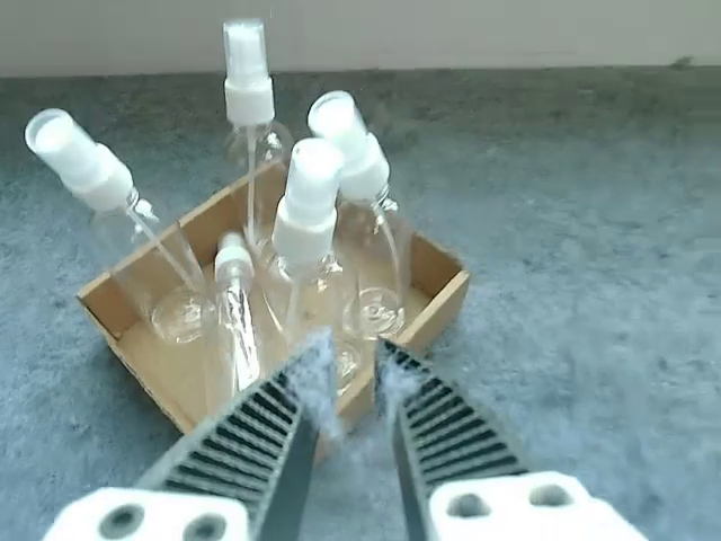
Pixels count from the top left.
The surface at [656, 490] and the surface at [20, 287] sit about 38.6 centimetres from each other.
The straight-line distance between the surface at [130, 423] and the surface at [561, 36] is 42.8 centimetres.
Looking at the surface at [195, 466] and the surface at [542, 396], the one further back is the surface at [542, 396].
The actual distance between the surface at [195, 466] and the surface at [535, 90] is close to 40.0 centimetres.
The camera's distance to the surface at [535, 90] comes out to 40.5 centimetres.
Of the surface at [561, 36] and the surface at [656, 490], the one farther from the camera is the surface at [561, 36].
